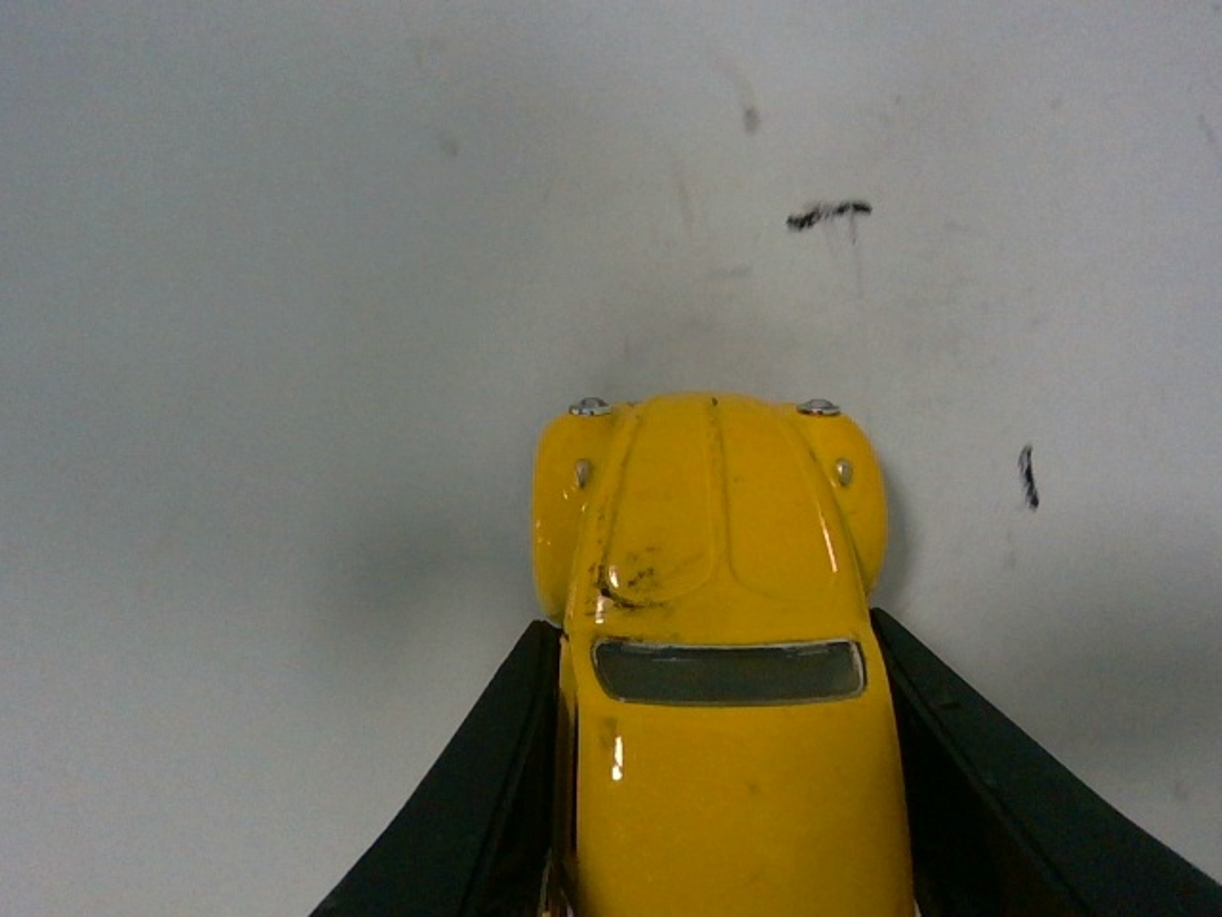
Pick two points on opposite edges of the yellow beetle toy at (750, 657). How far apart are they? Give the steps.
True size ≈ 3.5 cm
Opposite edges: (560, 666), (879, 651)
Size in the image = √((879 - 560)² + (666 - 651)²) = 319 px
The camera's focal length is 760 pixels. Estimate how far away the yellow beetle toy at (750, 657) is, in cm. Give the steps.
Depth = focal length · true size / size in the image = 760 · 3.5 / 319 = 8.3 cm
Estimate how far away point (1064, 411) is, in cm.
12.3
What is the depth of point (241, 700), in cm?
11.1
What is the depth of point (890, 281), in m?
0.127
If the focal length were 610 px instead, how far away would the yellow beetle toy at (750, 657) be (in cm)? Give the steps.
Depth = focal length · true size / size in the image = 610 · 3.5 / 319 = 6.7 cm
